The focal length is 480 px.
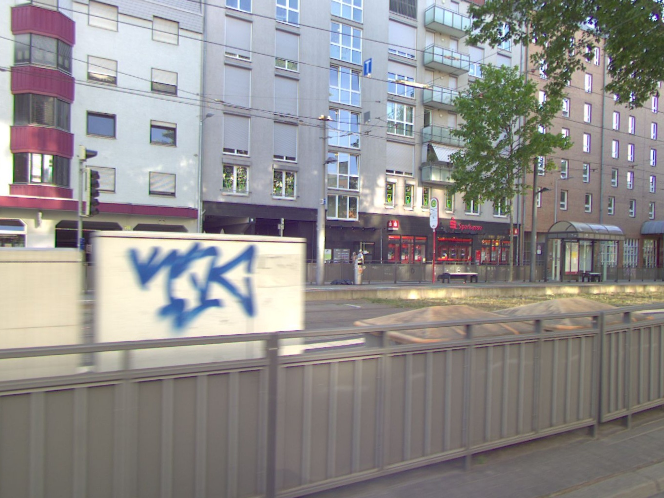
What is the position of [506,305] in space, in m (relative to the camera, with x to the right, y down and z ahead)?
(5.64, 1.75, 15.92)

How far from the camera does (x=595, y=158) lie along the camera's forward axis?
49.2 meters

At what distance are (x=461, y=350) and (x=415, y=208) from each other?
1330 inches

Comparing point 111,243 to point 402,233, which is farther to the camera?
point 402,233

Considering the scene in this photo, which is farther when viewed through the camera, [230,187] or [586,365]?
[230,187]

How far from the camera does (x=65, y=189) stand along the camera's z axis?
2390 centimetres

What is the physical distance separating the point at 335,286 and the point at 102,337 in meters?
16.3

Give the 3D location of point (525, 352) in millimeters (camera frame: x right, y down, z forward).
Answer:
(1375, 706, 3502)

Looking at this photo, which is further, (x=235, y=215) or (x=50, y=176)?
(x=235, y=215)

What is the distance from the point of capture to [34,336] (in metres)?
2.14

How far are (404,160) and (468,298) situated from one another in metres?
19.9

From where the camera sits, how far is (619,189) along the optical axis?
51.5 meters

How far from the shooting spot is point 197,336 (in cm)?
248

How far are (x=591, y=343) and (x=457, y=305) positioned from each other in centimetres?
1170

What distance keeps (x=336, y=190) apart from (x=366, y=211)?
2.80 metres

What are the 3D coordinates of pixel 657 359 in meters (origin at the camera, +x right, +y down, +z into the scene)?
(2.90, 0.95, 4.46)

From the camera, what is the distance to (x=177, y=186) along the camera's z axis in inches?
1067

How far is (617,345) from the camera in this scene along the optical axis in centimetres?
410

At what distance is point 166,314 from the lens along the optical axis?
2.42 m

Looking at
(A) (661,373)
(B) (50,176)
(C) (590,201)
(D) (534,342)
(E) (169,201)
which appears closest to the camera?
(D) (534,342)

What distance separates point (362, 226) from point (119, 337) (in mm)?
30860

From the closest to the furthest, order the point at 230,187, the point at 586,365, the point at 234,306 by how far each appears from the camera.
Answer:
1. the point at 234,306
2. the point at 586,365
3. the point at 230,187

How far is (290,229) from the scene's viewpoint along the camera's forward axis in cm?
3481
